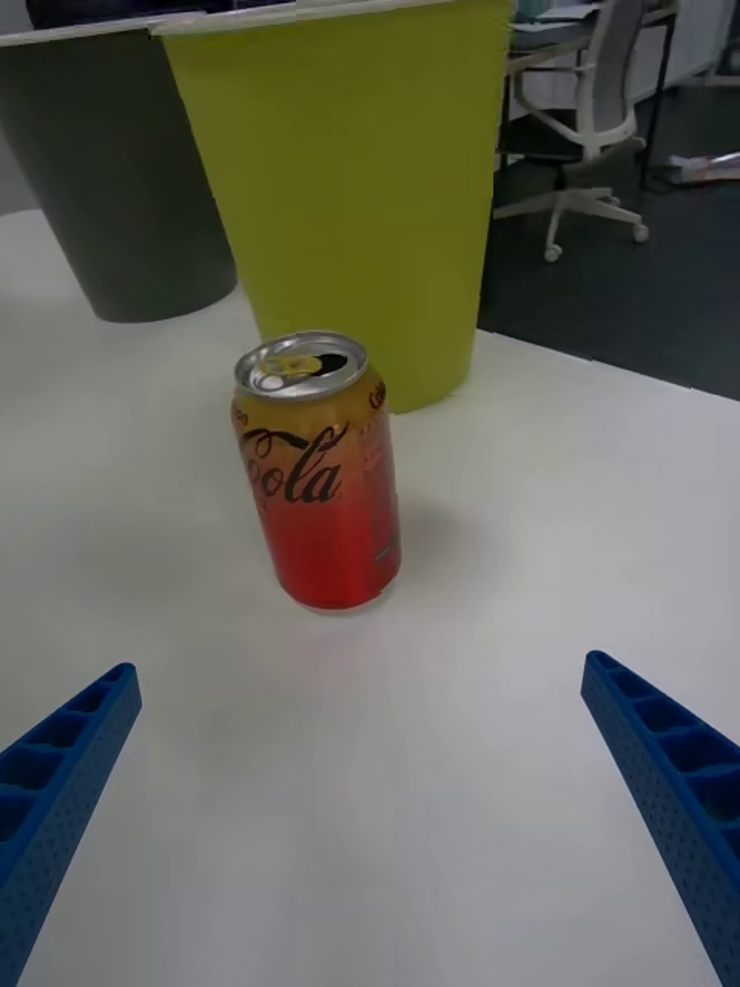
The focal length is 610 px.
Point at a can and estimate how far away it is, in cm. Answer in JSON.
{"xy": [319, 474], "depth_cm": 24.4}
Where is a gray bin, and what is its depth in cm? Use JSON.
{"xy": [108, 178], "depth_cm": 52.0}
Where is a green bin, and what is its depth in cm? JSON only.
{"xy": [347, 193], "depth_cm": 32.9}
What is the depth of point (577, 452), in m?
0.389
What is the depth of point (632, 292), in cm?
222.3
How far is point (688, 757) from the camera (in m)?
0.107
